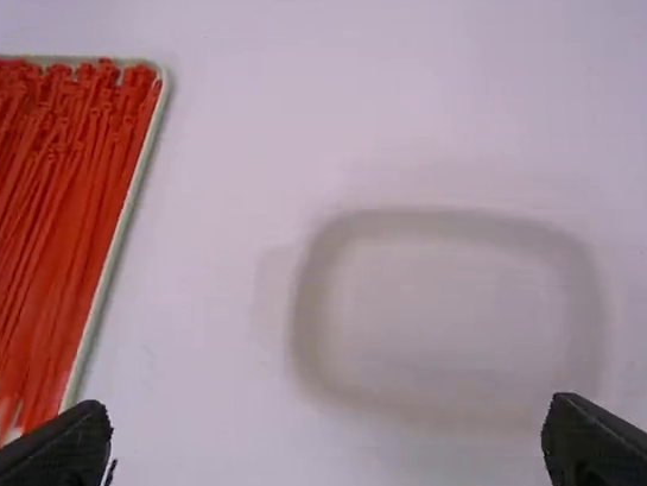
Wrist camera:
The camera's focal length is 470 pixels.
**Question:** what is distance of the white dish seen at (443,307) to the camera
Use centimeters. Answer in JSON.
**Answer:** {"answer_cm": 31.2}

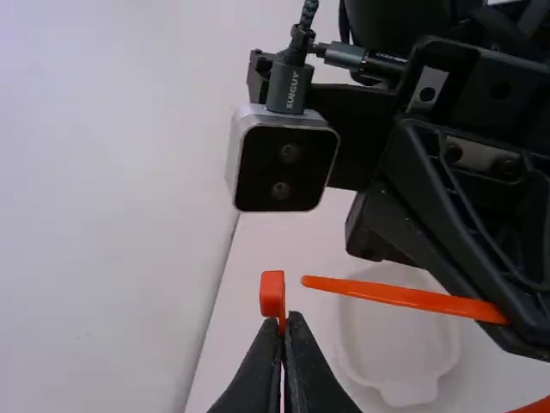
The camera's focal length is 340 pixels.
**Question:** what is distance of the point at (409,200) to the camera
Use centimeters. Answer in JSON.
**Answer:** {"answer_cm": 11.6}

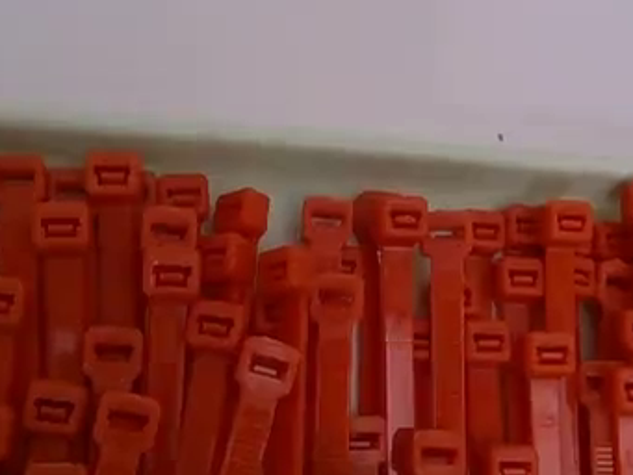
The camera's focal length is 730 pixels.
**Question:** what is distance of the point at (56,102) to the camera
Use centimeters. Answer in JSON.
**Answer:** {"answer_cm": 13.6}

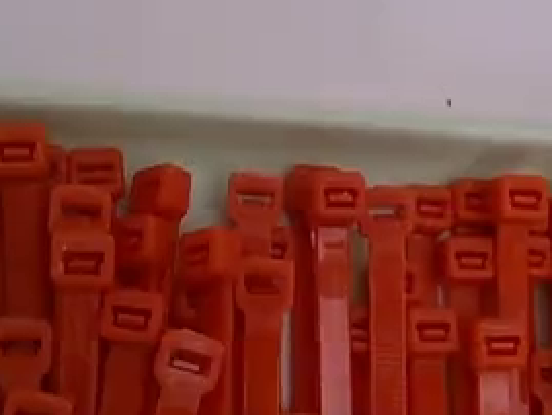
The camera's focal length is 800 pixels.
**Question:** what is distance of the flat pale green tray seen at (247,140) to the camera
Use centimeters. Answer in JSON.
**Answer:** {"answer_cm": 13.7}

